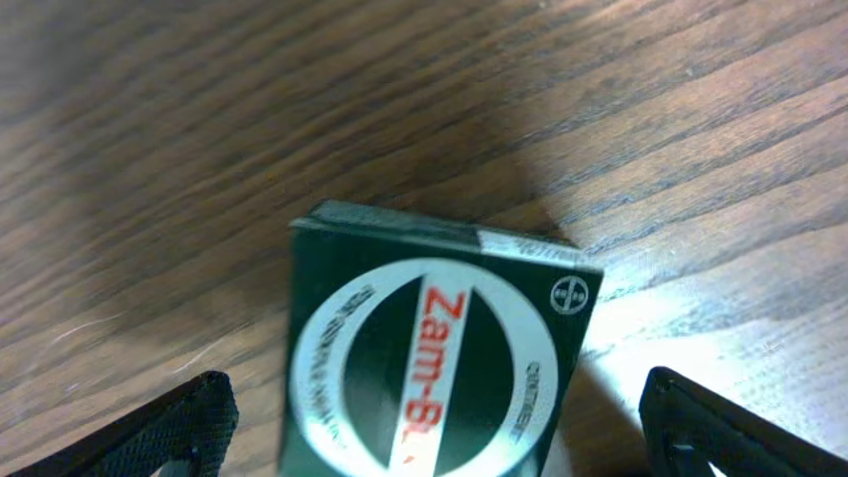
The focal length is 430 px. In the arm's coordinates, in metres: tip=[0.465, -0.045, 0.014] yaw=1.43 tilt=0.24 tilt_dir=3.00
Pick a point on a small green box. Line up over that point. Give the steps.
Small green box: pixel (443, 305)
Where the gripper would land: (423, 391)
Offset right in the picture ≈ 0.004 m
Offset up in the picture ≈ 0.023 m
Picture right, in the arm's axes = (cos(yaw), sin(yaw)) = (cos(1.43), sin(1.43)) = (0.140, 0.990)
Picture up, in the arm's axes = (-sin(yaw), cos(yaw)) = (-0.990, 0.140)
Move = offset right × picture right + offset up × picture up = 0.004 × (0.140, 0.990) + 0.023 × (-0.990, 0.140) = (-0.022, 0.007) m
New position = tip + move = (0.465, -0.045) + (-0.022, 0.007) = (0.443, -0.038) m
Distance to move = √((-0.022)² + 0.007²) = 0.023 m
Lined up before moving (within 0.02 m)? 0.023 ≥ 0.02, so no
